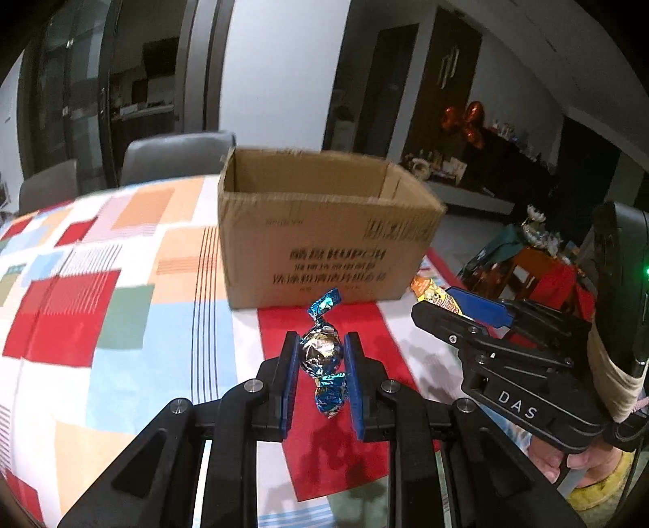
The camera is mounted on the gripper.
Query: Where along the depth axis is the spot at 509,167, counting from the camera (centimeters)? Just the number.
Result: 238.7
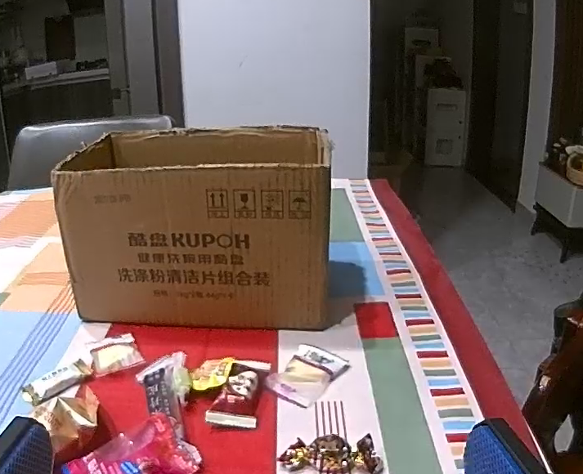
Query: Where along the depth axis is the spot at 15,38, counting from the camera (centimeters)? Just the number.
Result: 350.9
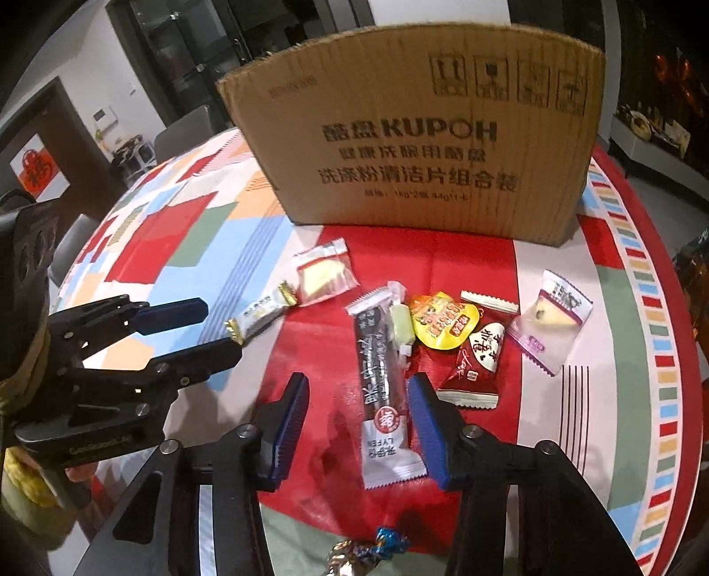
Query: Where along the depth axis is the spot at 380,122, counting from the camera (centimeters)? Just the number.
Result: 13.0
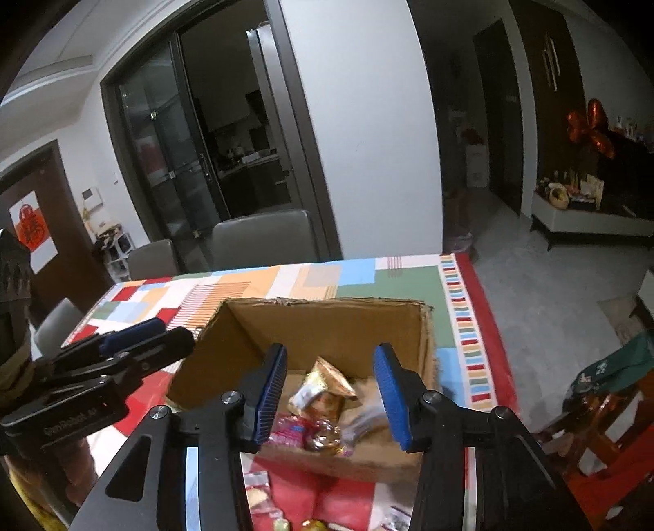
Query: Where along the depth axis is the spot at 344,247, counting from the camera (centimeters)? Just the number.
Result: 147.7
